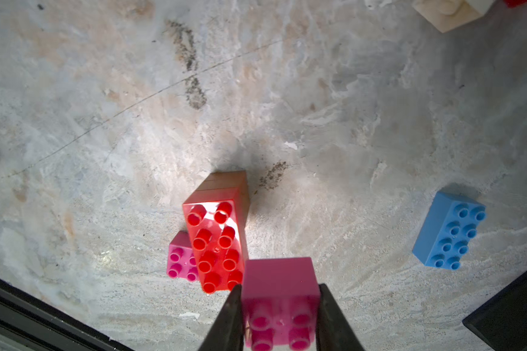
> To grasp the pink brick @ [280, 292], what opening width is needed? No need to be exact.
3 centimeters
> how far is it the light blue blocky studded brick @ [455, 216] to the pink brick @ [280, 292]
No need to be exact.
18 centimeters
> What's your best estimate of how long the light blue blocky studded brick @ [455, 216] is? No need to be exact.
6 centimeters
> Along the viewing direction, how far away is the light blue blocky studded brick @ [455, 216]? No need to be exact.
18 centimeters
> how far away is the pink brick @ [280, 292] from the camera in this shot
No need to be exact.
8 centimeters
